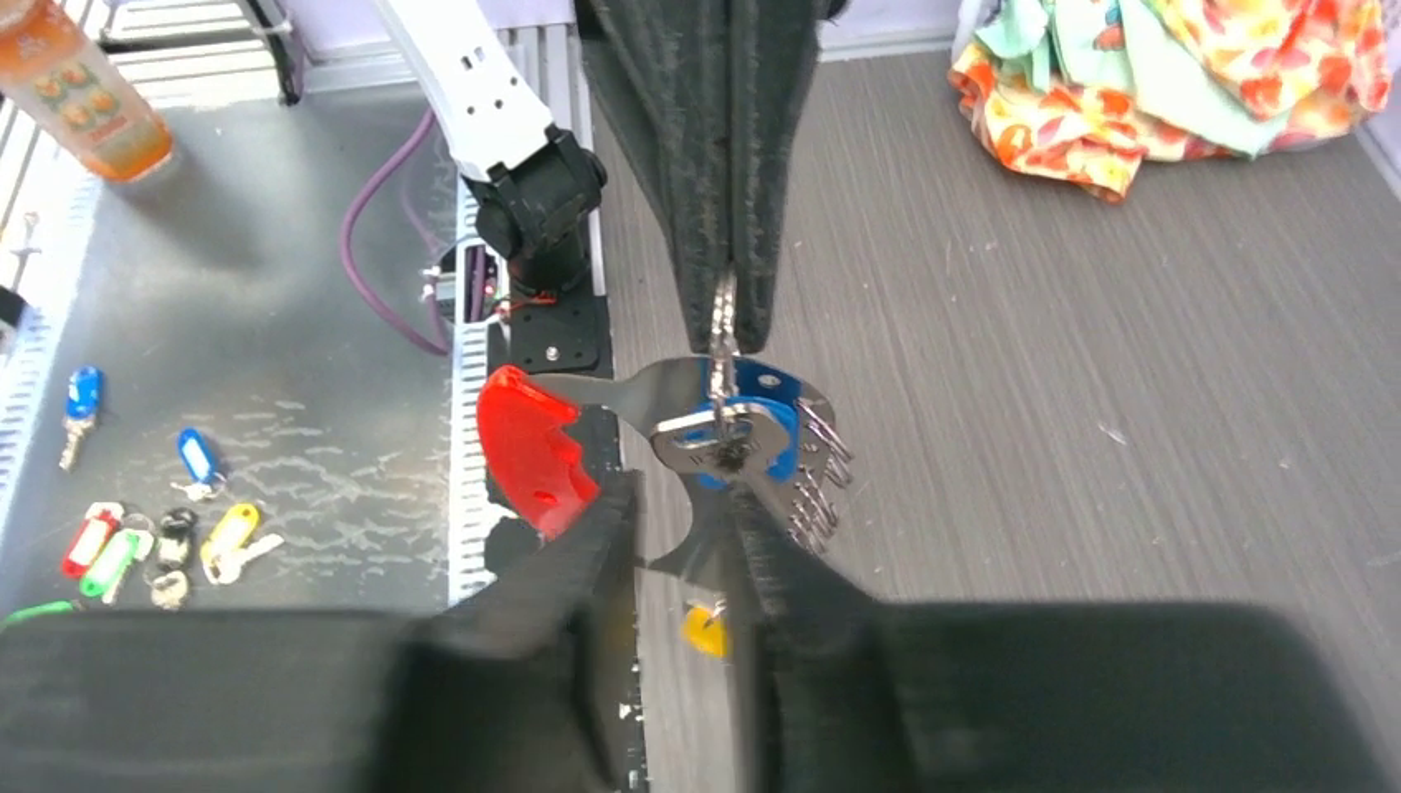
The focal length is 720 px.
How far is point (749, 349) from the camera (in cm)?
13.0
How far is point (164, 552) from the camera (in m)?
0.51
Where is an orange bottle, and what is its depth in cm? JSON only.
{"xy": [60, 81], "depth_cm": 56.8}
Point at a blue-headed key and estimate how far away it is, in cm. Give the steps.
Pixel: (85, 384)
Edge pixels: (74, 465), (89, 367)
Size in the image = √((89 − 74)² + (465 − 367)²) = 99 px
Real size ≈ 8.1 cm
Distance from the camera = focal length × real size ÷ size in the image = 720 × 8.1 ÷ 99 = 58.9 cm
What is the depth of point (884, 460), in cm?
53.5
